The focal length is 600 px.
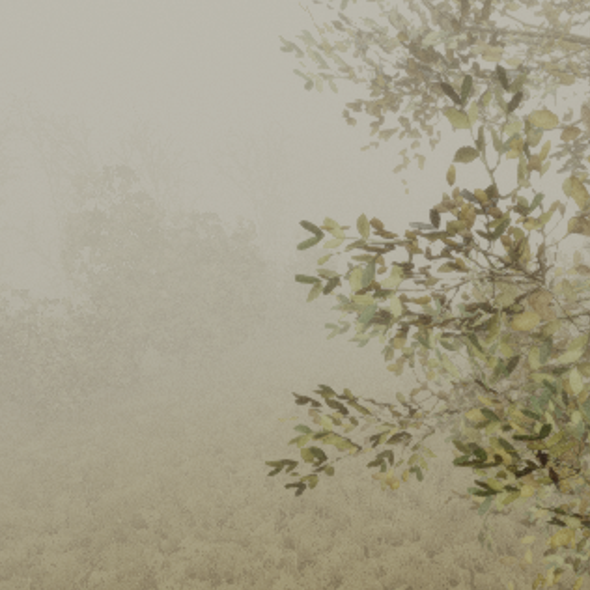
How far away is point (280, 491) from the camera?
1320 cm

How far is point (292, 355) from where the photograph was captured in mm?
24912

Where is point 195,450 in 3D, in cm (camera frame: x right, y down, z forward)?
(-252, 413, 1650)

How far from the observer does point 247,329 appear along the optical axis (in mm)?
23323

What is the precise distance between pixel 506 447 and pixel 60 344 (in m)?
18.2

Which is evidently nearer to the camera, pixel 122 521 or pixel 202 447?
pixel 122 521

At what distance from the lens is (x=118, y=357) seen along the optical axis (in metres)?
21.2

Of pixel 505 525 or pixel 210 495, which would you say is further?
pixel 210 495

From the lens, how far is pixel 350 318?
99.2ft

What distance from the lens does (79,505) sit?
14118 millimetres

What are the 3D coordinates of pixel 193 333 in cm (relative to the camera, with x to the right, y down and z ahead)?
(-361, 142, 2316)

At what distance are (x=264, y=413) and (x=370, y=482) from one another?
5472 mm

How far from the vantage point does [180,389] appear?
71.9ft

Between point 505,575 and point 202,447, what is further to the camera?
point 202,447

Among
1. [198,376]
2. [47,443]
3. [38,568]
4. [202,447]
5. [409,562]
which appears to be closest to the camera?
[409,562]

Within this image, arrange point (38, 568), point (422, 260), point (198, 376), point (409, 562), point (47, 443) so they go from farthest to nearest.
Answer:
point (422, 260) > point (198, 376) > point (47, 443) > point (38, 568) > point (409, 562)

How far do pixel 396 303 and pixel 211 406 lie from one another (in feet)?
53.4

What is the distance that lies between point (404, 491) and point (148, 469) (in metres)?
6.64

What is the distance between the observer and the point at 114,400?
21.4 m

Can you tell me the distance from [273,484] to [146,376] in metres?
11.1

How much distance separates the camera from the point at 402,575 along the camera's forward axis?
10320mm

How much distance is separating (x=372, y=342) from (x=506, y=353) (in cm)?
2196

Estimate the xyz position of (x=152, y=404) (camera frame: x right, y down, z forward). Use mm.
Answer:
(-4547, 3606, 20791)
